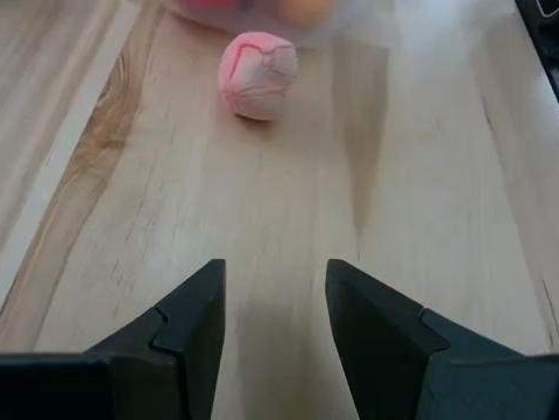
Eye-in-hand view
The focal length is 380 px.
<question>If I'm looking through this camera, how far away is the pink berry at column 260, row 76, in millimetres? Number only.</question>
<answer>134</answer>
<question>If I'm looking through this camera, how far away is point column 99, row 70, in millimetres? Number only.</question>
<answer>143</answer>
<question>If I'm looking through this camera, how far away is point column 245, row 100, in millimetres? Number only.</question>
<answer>138</answer>
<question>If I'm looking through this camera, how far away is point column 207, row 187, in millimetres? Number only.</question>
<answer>129</answer>
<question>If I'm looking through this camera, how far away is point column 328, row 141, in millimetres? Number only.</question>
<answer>158</answer>
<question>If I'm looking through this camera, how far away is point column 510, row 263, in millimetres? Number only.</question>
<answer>153</answer>
